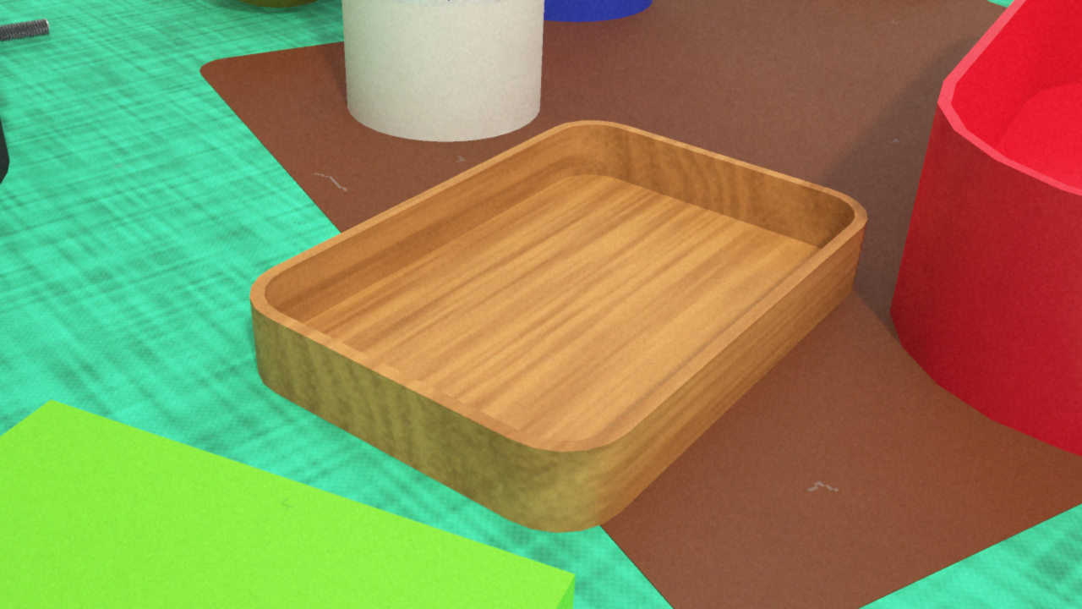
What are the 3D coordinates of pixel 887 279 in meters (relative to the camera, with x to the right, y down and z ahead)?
(0.083, -0.006, 0.277)

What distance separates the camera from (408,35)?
1.054ft

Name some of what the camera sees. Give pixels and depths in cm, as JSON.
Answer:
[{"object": "bolt", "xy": [24, 30], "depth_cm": 38.8}]

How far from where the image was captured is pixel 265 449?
21.5cm

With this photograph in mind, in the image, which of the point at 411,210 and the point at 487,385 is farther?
the point at 411,210

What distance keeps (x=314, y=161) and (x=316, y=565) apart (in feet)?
0.68

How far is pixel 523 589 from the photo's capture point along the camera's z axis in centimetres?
12.7

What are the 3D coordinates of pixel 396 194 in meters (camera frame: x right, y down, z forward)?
(-0.038, -0.029, 0.306)

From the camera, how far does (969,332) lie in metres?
0.23

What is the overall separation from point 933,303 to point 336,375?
0.12 m

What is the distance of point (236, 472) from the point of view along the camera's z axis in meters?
0.14

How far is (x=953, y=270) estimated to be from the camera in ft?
0.76

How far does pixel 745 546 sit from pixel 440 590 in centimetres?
8.4

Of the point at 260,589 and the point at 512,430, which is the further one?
the point at 512,430

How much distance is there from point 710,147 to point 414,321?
0.13 m

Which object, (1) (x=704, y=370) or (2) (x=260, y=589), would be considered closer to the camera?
(2) (x=260, y=589)

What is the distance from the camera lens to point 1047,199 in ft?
0.68

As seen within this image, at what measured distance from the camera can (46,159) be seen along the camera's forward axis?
0.32 m
